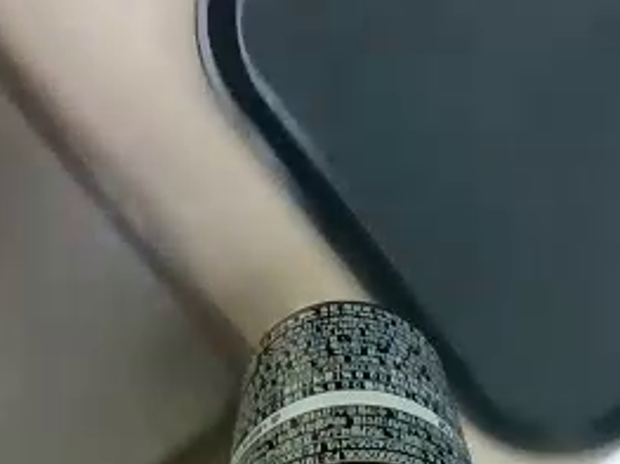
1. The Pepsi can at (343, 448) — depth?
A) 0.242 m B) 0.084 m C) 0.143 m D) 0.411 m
C
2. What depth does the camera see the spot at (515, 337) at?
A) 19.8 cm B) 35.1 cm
B
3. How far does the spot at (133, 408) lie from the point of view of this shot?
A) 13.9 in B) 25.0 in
A
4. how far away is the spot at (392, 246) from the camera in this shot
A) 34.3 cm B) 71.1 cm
A
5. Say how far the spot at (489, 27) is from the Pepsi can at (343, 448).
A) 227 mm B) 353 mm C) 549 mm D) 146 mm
A
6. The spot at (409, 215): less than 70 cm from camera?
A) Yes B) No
A
